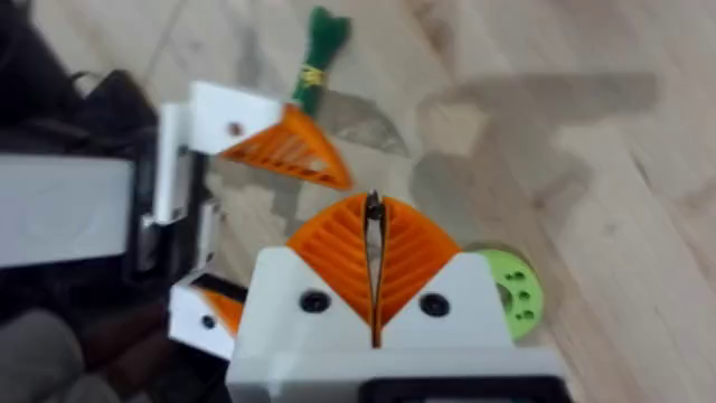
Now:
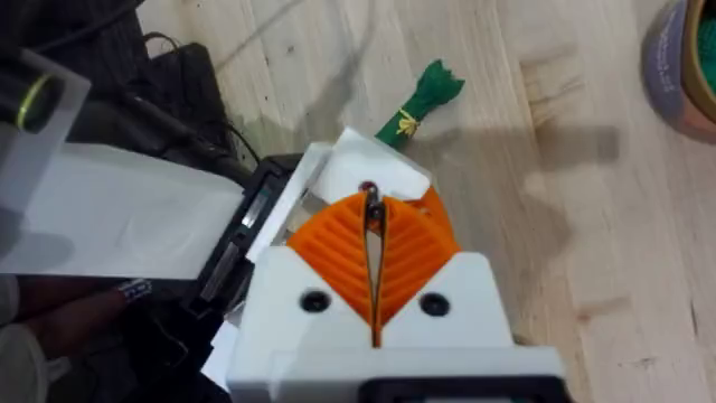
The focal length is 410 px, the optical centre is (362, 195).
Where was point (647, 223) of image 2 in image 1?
[566, 92]
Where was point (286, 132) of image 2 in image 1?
hidden
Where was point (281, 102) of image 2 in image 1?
hidden
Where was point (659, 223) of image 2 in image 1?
[577, 88]
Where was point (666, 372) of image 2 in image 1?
[633, 231]
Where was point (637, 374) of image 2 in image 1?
[606, 242]
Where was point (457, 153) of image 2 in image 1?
[370, 89]
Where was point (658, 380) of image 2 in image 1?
[628, 241]
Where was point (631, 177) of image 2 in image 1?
[536, 53]
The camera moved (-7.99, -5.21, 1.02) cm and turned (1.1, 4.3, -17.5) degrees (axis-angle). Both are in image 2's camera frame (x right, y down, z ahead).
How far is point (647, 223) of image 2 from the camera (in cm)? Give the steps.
Match in image 1: (566, 92)
Lens distortion: small
Corrected for the turn = (566, 92) rotated by (-1.1, -4.3, 17.5) degrees = (548, 163)
Disparity in x = 548 - 647 = -99 px
Pixels from centre = 548 - 362 = 186 px
Depth = (focal length × move right - pixels from centre × move ahead) / disparity = (410 × (-7.99) - 186 × 1.02) / (-99) = (-3275.9 - 189.72) / (-99) = -3465.62 / (-99) = 35.0 cm
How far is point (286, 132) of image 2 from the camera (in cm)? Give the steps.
Match in image 1: hidden, so can't triangulate
Depth ≈ 41.9 cm
